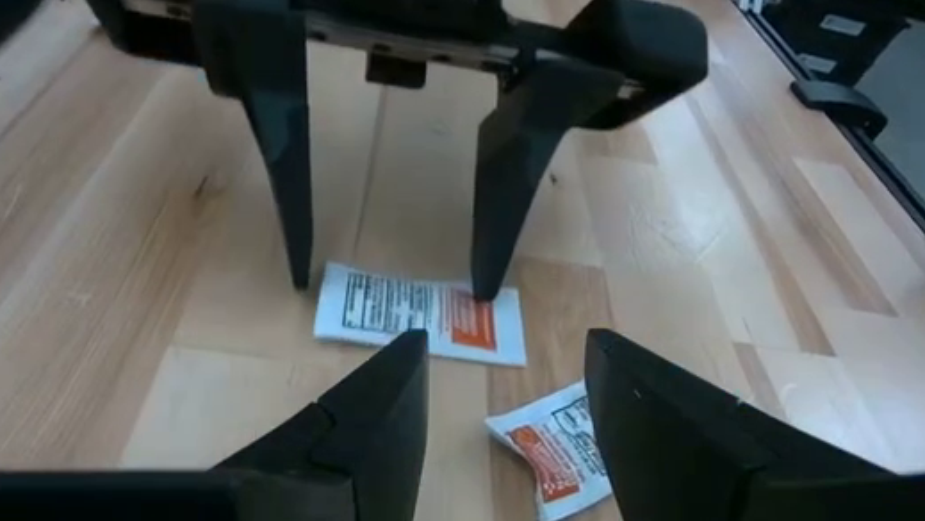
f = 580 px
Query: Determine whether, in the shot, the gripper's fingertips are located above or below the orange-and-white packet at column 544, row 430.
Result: above
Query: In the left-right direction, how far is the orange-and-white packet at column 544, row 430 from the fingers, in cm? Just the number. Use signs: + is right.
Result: 1.4
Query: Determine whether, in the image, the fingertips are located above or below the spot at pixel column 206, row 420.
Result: above
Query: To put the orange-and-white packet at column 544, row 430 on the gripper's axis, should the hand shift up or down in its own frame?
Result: down
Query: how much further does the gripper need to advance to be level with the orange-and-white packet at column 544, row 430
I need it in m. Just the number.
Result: 0.037
